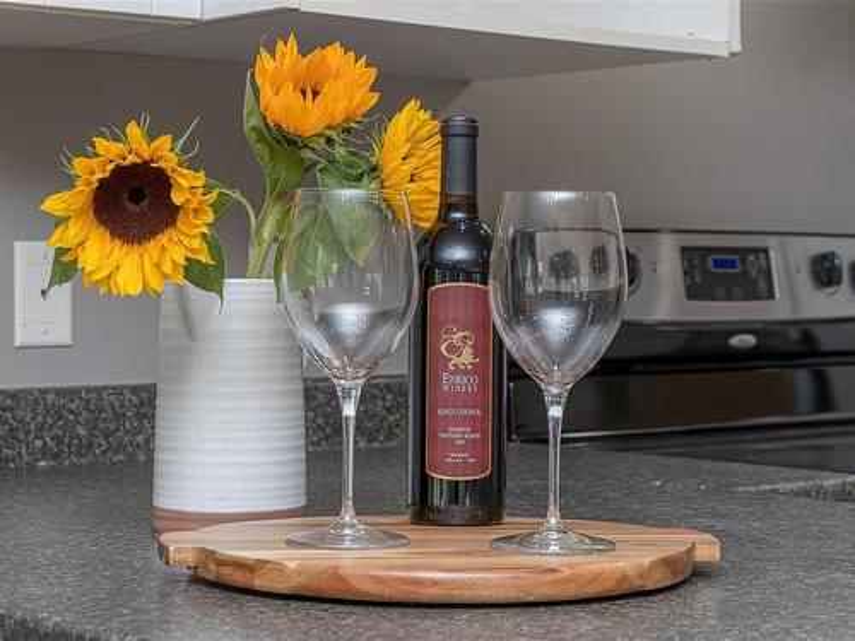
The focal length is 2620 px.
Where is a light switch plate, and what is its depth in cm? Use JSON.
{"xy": [36, 306], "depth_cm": 266.5}
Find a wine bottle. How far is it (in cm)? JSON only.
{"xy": [457, 356], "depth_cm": 202.9}
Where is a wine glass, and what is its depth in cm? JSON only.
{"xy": [558, 315], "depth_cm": 187.4}
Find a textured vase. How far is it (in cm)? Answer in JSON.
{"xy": [228, 409], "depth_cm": 210.7}
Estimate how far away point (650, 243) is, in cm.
314.0
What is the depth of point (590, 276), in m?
1.87
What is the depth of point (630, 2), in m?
2.65
